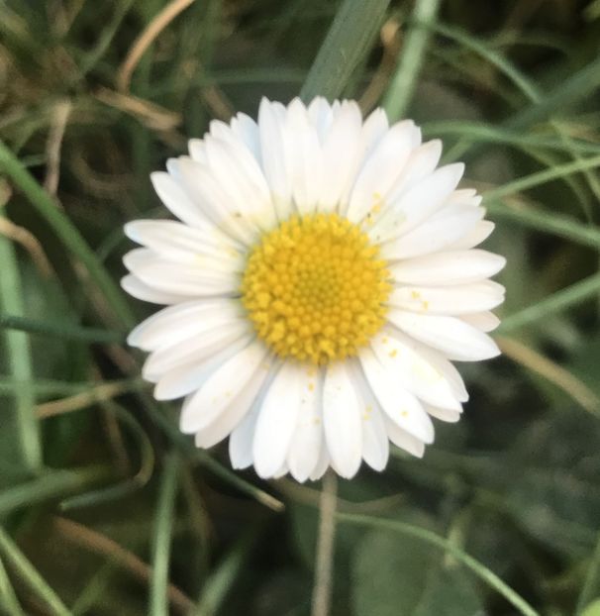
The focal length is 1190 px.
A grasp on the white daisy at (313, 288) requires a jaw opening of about 2.1 cm.
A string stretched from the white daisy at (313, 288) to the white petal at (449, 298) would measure 0.8 cm.
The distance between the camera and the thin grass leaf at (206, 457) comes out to 7.1 cm.
